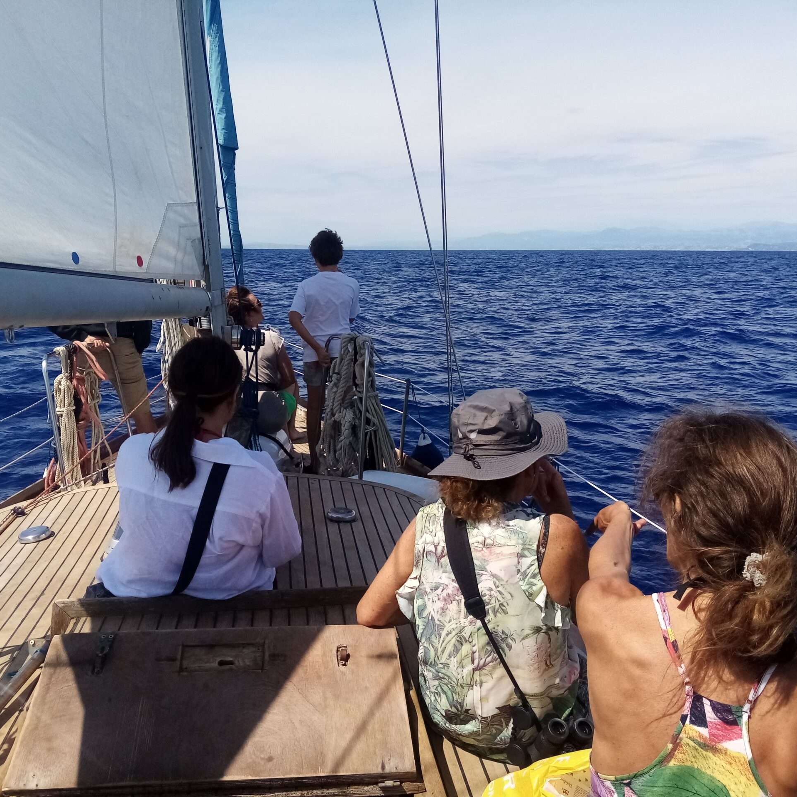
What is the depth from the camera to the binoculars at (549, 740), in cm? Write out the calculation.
Edges: (510, 735), (593, 735)
Real span across the view ≈ 19.7 cm
Span in pixels = 593 − 510 = 83 px
Focal length ≈ 720 px
Depth = focal length × real span / span in pixels = 720 × 19.7 / 83 = 170.9 cm
